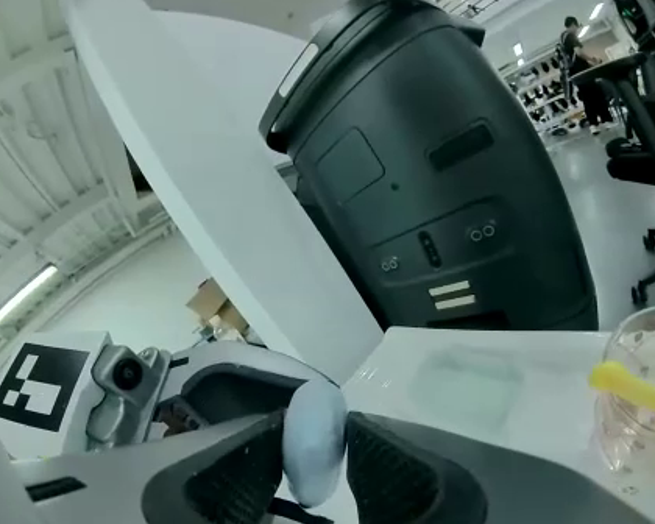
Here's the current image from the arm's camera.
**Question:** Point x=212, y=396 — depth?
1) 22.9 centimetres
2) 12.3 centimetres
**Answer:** 2) 12.3 centimetres

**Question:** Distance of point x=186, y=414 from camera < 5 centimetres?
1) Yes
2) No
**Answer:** 2) No

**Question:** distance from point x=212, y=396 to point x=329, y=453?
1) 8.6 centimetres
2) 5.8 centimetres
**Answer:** 1) 8.6 centimetres

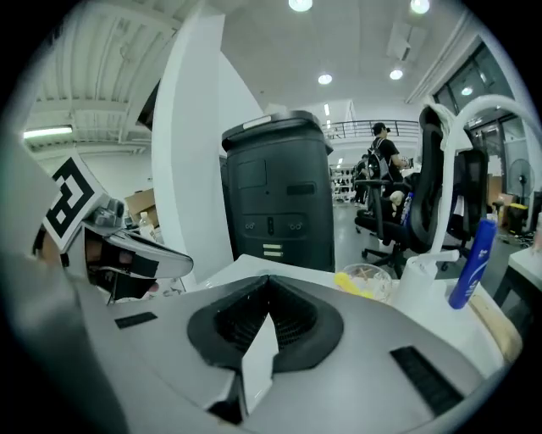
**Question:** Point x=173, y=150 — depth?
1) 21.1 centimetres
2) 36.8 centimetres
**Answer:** 2) 36.8 centimetres

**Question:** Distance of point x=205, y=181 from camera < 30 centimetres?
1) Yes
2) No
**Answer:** 2) No

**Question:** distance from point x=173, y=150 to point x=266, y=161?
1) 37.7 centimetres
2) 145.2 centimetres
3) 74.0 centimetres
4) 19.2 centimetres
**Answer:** 1) 37.7 centimetres

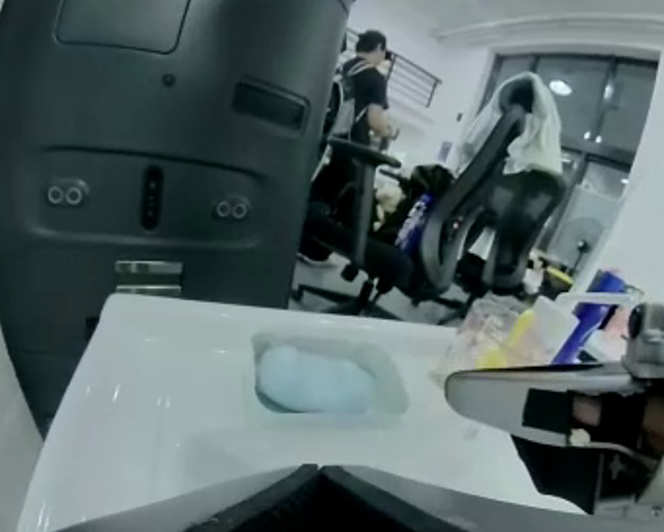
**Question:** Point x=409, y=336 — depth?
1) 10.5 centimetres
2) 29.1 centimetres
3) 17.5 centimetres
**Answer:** 2) 29.1 centimetres

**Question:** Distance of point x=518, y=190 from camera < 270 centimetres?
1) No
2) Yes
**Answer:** 2) Yes

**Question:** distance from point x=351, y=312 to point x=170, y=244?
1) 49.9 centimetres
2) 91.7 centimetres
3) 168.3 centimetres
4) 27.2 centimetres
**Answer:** 2) 91.7 centimetres

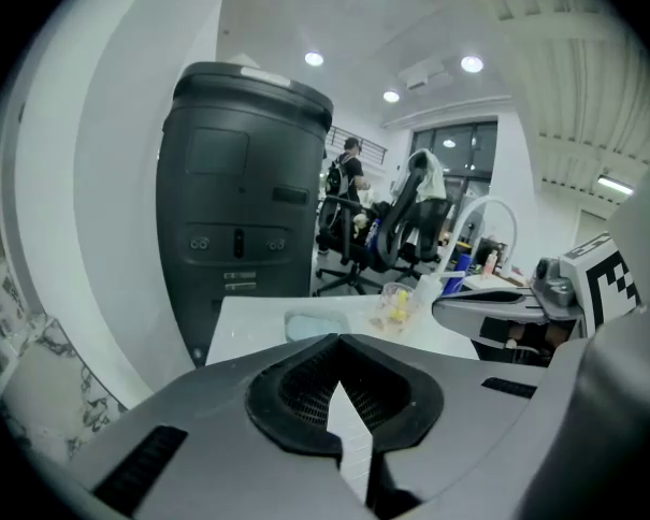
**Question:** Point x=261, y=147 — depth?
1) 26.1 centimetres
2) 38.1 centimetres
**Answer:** 2) 38.1 centimetres

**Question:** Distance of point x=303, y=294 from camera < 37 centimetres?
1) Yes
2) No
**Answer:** 2) No

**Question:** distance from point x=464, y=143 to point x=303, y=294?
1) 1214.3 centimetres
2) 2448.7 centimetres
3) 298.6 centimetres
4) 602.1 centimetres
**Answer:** 4) 602.1 centimetres

